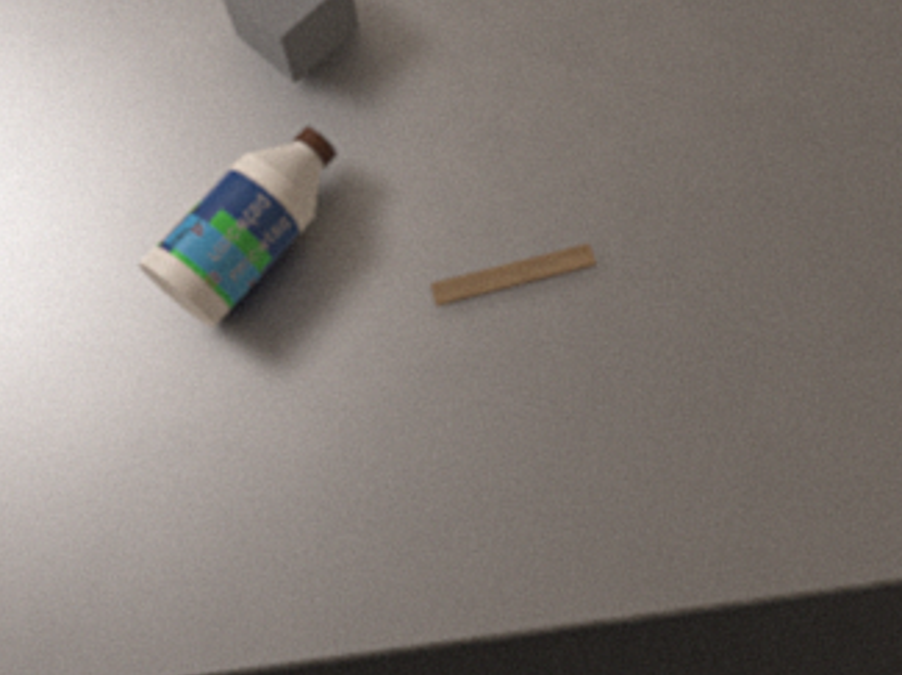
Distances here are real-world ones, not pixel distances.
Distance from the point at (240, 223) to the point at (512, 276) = 18.7 centimeters
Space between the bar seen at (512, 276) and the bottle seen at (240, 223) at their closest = 9.3 centimeters
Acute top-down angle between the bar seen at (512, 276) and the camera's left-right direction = 15°
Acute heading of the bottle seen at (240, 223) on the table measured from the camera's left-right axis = 52°
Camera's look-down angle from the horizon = 71°
